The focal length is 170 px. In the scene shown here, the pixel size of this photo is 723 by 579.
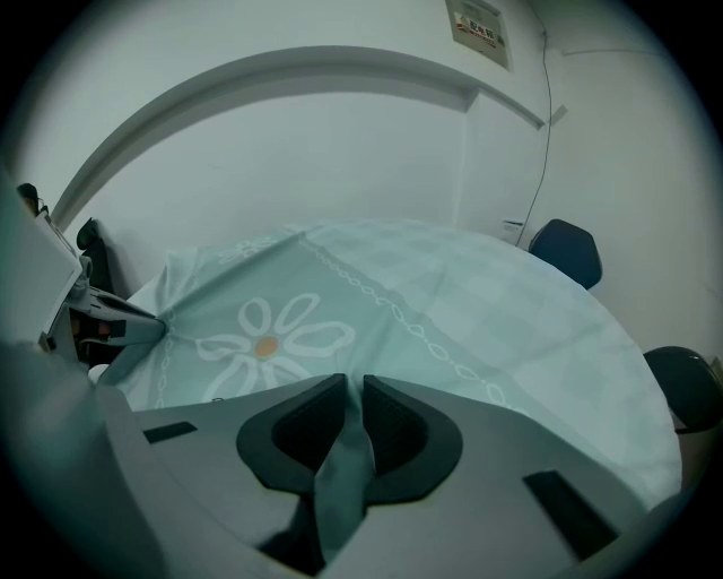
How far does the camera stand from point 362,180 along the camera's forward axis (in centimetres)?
74.2

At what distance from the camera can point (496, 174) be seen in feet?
2.427

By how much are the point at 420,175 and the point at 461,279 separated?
0.836 metres

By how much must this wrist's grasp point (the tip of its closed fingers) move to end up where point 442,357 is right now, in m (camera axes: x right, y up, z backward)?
(0.071, 0.000, -0.015)

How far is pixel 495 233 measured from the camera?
0.965 metres

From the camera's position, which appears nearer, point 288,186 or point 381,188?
point 288,186

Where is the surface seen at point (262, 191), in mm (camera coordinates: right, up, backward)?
(-456, 462, -670)

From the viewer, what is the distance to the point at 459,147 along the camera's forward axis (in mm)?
705

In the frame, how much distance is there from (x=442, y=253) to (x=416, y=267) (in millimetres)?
68

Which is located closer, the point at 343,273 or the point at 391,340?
the point at 391,340

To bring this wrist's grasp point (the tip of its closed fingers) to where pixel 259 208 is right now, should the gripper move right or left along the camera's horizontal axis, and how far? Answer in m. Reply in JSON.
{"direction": "left", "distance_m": 0.479}

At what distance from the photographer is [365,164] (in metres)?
0.703

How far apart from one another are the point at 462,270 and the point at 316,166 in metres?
0.775

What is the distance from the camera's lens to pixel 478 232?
95.8 cm

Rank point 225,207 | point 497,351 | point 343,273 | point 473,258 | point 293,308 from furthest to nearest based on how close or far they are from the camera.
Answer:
point 225,207
point 473,258
point 343,273
point 293,308
point 497,351

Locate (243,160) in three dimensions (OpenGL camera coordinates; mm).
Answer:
(-525, 587, -568)

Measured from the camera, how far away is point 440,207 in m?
0.892

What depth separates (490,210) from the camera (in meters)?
0.876

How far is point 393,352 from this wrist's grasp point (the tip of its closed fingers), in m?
0.041

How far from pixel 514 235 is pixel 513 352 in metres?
1.303

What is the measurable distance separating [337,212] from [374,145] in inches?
14.60

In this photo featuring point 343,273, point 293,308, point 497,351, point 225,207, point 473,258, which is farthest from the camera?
point 225,207

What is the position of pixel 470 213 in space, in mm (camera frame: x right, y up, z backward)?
(684, 480, -902)

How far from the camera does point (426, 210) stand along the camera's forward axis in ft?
2.919

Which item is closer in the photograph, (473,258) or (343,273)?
(343,273)
